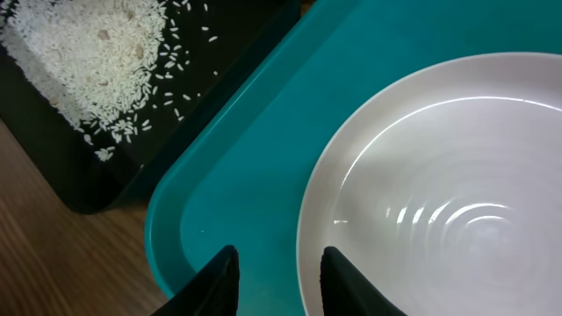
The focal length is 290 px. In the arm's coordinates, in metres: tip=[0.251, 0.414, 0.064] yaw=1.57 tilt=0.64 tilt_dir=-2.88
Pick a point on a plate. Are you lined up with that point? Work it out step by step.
Plate: at (432, 201)
Going straight down, the gripper lands at: (300, 242)
Gap right in the image ~ 0.068 m
Gap up in the image ~ 0.022 m
Image right, in the arm's axes = (cos(yaw), sin(yaw)) = (cos(1.57), sin(1.57)) = (0.001, 1.000)
Image up, in the arm's axes = (-sin(yaw), cos(yaw)) = (-1.000, 0.001)
Move = gap right * image right + gap up * image up = 0.068 * (0.001, 1.000) + 0.022 * (-1.000, 0.001) = (-0.022, 0.068) m
New position = tip + move = (0.251, 0.414) + (-0.022, 0.068) = (0.229, 0.482) m
Length of the move = sqrt((-0.022)**2 + 0.068**2) = 0.071 m
Lined up (within 0.02 m)? 0.071 >= 0.02, so no
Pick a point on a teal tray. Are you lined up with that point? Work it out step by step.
Teal tray: at (226, 197)
Going straight down, the gripper lands at: (300, 242)
Gap right in the image ~ -0.046 m
Gap up in the image ~ 0.025 m
Image right, in the arm's axes = (cos(yaw), sin(yaw)) = (cos(1.57), sin(1.57)) = (0.001, 1.000)
Image up, in the arm's axes = (-sin(yaw), cos(yaw)) = (-1.000, 0.001)
Move = gap right * image right + gap up * image up = -0.046 * (0.001, 1.000) + 0.025 * (-1.000, 0.001) = (-0.025, -0.046) m
New position = tip + move = (0.251, 0.414) + (-0.025, -0.046) = (0.226, 0.368) m
Length of the move = sqrt((-0.025)**2 + (-0.046)**2) = 0.052 m
Lined up (within 0.02 m)? 0.052 >= 0.02, so no
